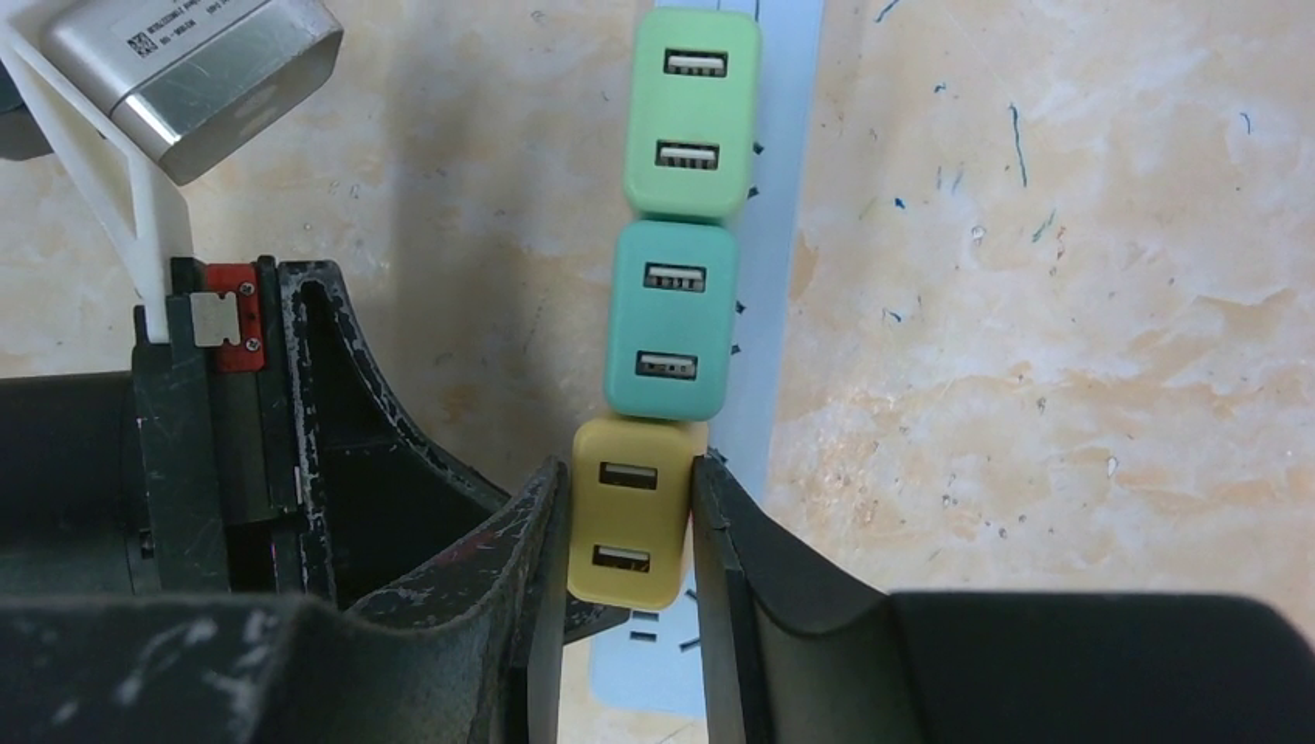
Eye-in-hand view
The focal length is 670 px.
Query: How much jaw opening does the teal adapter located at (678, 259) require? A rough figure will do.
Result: 25 millimetres.
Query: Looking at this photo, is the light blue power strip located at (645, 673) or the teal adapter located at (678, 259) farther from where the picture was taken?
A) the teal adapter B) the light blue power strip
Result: B) the light blue power strip
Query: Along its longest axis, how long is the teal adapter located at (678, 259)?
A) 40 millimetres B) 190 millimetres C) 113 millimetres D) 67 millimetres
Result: A) 40 millimetres
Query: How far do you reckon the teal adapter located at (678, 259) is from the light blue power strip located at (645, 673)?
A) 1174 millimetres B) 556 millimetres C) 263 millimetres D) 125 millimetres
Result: D) 125 millimetres
